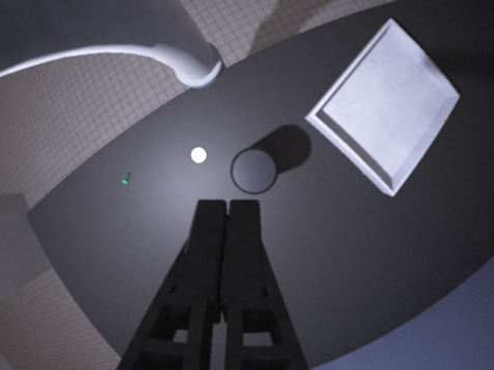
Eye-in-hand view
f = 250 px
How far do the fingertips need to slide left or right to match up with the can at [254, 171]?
right 1.5 centimetres
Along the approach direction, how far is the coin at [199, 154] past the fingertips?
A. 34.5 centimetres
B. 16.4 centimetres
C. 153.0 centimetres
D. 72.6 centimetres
A
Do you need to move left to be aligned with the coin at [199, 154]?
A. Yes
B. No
A
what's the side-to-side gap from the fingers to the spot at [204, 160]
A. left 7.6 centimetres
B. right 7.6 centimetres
A
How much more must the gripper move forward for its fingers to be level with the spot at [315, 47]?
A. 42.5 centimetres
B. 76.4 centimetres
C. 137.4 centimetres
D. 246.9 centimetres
A
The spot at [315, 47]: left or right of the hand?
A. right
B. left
A
